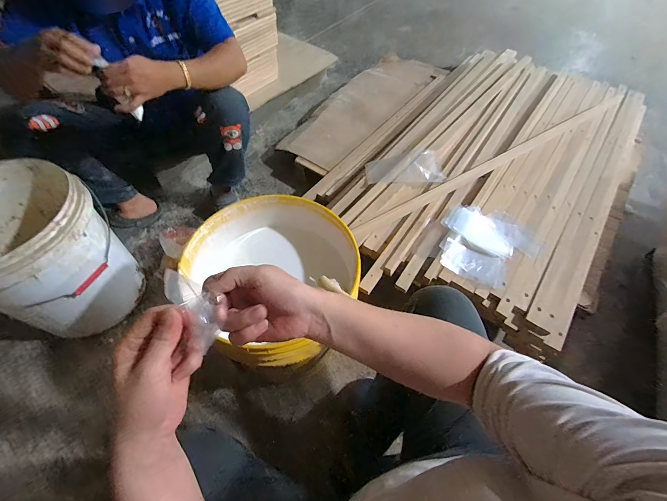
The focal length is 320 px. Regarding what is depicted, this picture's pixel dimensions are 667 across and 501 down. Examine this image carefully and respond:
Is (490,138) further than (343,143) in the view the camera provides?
No

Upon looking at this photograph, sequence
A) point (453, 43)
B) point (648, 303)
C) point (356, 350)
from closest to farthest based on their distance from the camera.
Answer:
point (356, 350) < point (648, 303) < point (453, 43)

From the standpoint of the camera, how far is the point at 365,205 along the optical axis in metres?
0.82

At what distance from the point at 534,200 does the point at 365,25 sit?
1593mm

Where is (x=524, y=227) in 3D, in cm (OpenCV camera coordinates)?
(49.6, -6.0, 81.9)

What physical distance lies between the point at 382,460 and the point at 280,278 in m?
0.63

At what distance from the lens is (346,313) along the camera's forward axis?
0.33 meters

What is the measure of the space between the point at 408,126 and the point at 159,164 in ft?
2.96

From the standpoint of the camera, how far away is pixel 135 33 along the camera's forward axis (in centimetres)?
74.3

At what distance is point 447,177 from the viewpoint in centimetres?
89.5

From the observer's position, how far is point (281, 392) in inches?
30.78

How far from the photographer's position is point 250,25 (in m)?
1.10

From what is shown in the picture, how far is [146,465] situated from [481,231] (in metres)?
0.78

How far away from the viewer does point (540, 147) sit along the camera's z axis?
1002 millimetres

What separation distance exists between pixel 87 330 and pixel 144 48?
72.2 centimetres

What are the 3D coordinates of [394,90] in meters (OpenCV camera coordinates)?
(0.267, -0.701, 1.390)

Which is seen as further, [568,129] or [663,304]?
[568,129]

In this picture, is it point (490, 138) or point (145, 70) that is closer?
point (145, 70)

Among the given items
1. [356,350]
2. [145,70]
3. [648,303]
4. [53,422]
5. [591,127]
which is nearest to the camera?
[356,350]

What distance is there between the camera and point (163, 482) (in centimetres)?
26.4

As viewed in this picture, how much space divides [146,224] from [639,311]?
1.50m

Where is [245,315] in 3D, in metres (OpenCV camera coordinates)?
(-0.079, 0.059, 0.285)

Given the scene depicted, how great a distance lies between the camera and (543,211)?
2.824 ft
